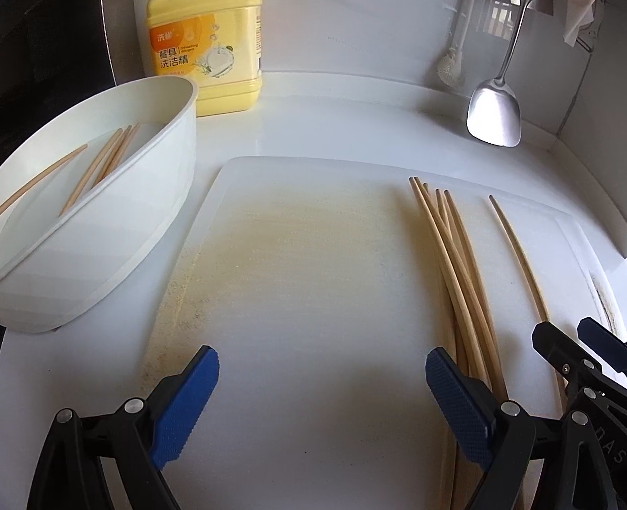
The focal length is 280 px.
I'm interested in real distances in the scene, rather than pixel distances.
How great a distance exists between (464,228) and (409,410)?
5.21 inches

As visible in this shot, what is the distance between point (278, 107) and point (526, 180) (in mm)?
334

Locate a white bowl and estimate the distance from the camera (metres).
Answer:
[95, 242], 0.112 metres

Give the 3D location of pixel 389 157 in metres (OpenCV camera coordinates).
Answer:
(0.074, -0.096, 0.255)

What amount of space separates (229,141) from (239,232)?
145 mm

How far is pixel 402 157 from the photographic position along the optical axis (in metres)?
0.259

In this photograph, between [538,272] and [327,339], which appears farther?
[538,272]

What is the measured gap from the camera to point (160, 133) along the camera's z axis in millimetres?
126

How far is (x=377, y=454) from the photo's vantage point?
0.095 m

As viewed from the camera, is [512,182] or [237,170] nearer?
[237,170]

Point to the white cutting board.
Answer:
(305, 250)

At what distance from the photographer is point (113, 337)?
132 millimetres

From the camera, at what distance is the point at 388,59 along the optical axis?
318mm

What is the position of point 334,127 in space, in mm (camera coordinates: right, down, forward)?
(22, -143, 290)

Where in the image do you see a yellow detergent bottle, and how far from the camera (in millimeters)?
(206, 46), 234 millimeters

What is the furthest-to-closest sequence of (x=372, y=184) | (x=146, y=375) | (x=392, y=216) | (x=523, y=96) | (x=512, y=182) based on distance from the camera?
(x=523, y=96) → (x=512, y=182) → (x=372, y=184) → (x=392, y=216) → (x=146, y=375)

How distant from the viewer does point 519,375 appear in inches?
4.55

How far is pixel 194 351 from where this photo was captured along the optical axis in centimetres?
12.3

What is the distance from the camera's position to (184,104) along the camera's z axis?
0.698ft

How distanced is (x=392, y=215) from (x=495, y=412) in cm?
14.6
